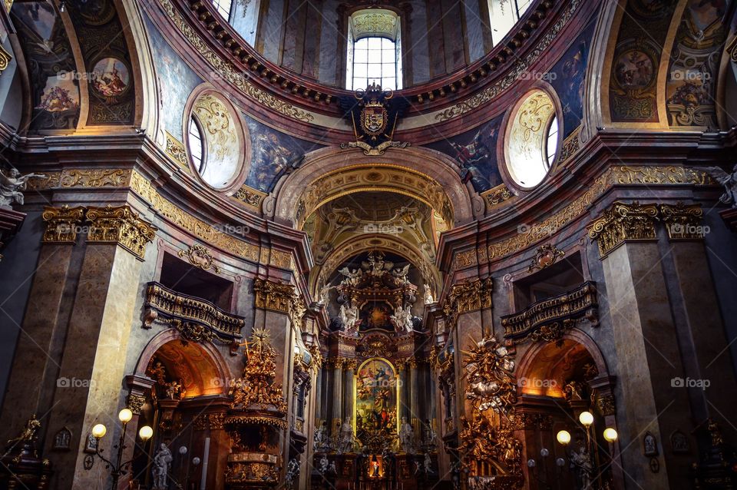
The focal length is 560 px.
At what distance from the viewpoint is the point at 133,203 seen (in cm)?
1413

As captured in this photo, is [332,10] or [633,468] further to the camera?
[332,10]

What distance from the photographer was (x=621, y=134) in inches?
540

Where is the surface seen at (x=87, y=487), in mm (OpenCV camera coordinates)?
(-5758, 4970, 11484)

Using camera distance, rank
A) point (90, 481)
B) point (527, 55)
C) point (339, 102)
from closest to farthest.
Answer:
point (90, 481)
point (527, 55)
point (339, 102)

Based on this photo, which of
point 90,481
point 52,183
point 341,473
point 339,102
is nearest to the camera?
point 90,481

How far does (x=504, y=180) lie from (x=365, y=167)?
6.00m

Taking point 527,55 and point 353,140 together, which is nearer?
point 527,55

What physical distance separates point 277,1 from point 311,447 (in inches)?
750

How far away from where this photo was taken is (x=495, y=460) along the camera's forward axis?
50.5ft

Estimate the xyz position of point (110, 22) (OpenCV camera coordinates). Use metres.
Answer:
(-6.82, -5.86, 14.77)

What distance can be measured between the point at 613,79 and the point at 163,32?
12.8 meters

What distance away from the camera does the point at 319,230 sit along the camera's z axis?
93.2ft

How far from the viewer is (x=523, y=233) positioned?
17297mm

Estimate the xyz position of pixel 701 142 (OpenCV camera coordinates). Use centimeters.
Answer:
(815, -251, 1370)

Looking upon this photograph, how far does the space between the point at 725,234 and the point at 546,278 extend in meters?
5.06

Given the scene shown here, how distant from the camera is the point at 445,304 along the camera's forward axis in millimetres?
21812

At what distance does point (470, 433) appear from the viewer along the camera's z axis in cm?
1605

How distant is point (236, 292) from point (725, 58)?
1474 cm

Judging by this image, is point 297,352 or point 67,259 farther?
point 297,352

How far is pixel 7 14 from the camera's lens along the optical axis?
12828mm

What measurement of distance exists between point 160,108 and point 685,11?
1393 cm

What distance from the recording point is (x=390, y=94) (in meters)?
22.0
